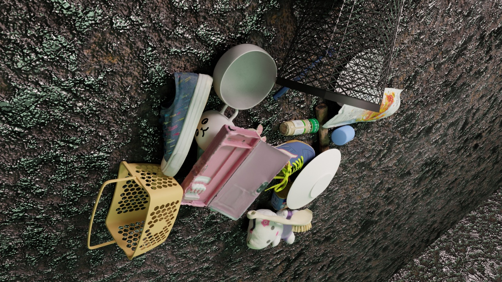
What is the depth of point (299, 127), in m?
0.93
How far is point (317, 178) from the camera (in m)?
1.07
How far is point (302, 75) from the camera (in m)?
0.86
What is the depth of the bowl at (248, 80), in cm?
73.6
